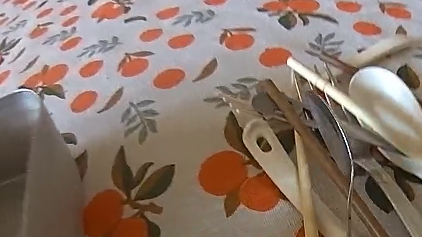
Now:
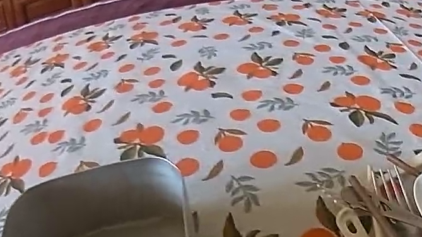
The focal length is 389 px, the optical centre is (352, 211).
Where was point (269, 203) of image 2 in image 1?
[169, 128]
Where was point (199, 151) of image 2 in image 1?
[100, 82]
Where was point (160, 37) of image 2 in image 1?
out of view
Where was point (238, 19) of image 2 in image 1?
out of view
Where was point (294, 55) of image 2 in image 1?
out of view
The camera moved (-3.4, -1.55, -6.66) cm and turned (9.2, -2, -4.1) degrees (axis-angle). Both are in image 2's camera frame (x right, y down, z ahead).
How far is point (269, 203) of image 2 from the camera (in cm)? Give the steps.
In image 1: (169, 128)
Lens distortion: too large to triangulate
Depth ≈ 27.2 cm
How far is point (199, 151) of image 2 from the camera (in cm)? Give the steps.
In image 1: (100, 82)
Lens distortion: too large to triangulate
Depth ≈ 29.9 cm
